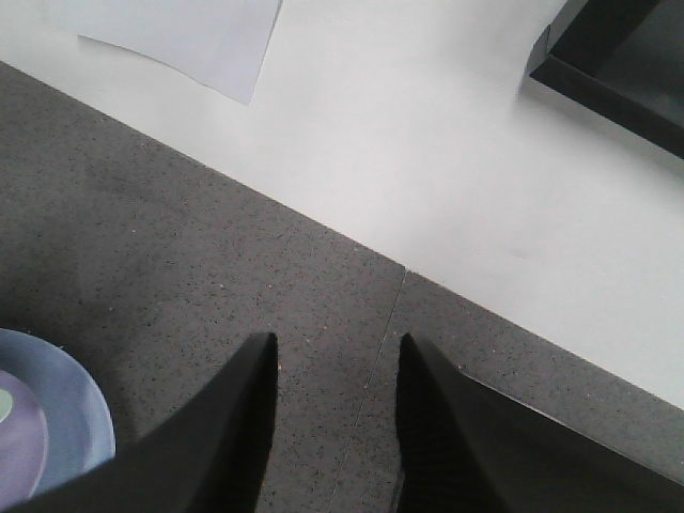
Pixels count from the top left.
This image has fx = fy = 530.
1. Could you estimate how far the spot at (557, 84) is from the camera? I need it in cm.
About 37.6 cm.
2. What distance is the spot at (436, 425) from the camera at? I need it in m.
Roughly 0.086 m.
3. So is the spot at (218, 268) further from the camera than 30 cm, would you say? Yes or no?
yes
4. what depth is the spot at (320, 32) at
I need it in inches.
18.8 in, roughly.
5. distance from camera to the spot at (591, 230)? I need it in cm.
53.0 cm or so.
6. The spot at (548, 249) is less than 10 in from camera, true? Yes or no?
no
